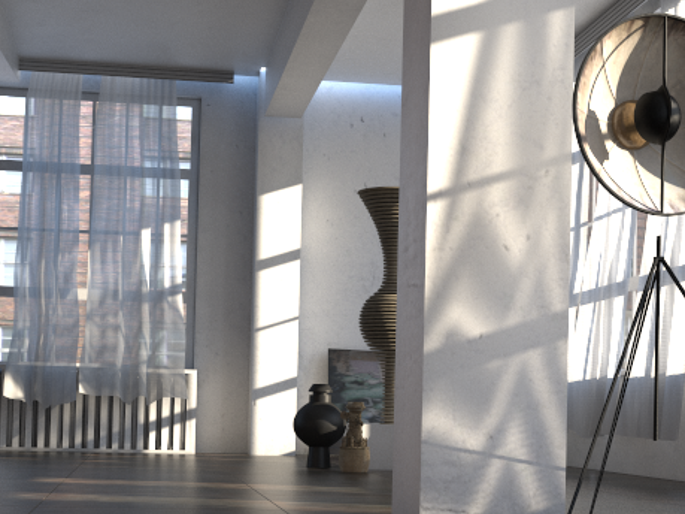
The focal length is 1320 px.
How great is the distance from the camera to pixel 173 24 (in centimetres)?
1234

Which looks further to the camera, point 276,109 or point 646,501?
point 276,109

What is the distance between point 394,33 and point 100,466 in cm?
501

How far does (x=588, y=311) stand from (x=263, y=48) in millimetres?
4135

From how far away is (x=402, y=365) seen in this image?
5.55 metres

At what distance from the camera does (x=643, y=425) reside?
984 centimetres

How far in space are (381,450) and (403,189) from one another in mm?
5209

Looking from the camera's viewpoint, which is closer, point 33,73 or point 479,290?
point 479,290

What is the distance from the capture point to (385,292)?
11.0 metres

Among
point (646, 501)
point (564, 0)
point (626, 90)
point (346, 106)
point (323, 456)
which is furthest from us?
point (346, 106)

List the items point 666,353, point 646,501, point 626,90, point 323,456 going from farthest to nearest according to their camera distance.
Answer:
point 323,456
point 666,353
point 646,501
point 626,90

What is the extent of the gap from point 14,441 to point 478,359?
29.4ft

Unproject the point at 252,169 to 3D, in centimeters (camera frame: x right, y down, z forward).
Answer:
(-95, -92, 1417)

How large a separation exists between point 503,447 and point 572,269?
712cm

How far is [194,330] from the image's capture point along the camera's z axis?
1385 cm

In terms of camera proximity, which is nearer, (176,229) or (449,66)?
(449,66)

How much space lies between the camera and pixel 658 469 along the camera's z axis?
10.3m

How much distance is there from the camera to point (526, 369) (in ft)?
17.1

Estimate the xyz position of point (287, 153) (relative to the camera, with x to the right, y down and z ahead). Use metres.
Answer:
(-0.57, -1.07, 13.86)

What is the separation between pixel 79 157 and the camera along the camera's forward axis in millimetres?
13693

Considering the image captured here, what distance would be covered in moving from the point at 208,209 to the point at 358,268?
172cm

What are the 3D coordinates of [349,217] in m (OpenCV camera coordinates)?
(0.08, -0.42, 14.27)

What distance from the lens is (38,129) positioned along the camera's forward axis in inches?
536
